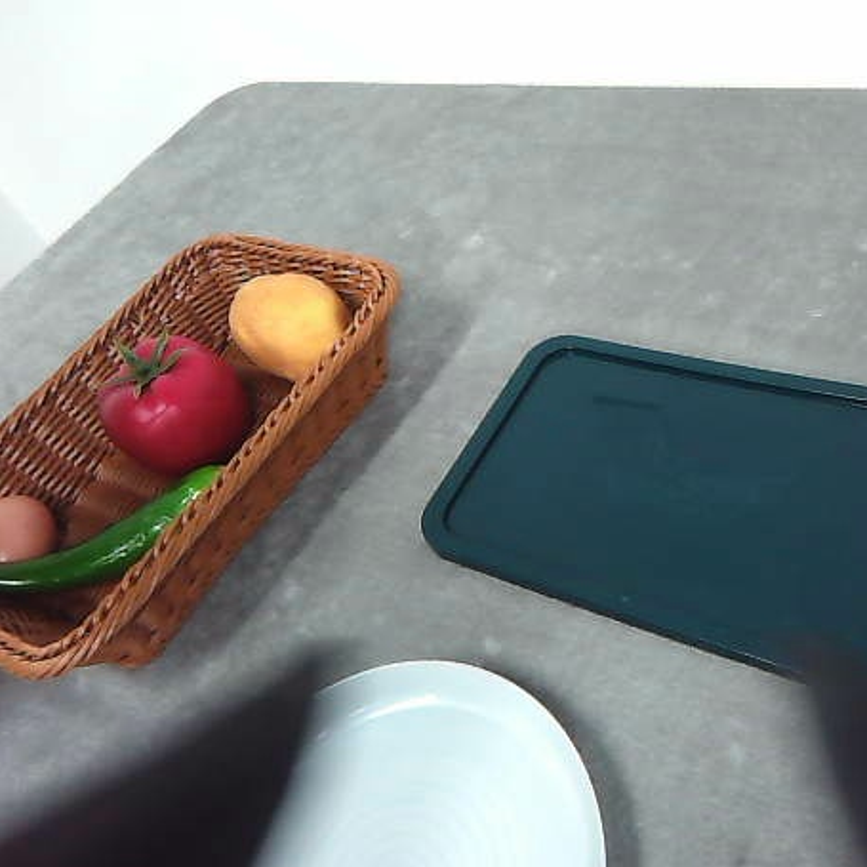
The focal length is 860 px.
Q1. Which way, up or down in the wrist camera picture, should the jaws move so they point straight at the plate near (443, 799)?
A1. Down

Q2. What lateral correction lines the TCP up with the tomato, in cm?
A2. Left 21.6 cm

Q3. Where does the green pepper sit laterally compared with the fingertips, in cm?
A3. Left 24.7 cm

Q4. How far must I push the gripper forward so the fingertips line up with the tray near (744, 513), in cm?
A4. ~28.0 cm

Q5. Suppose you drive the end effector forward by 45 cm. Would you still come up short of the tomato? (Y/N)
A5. N

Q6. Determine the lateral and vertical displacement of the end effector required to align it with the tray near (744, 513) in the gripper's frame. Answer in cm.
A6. Right 8.9 cm / down 10.8 cm

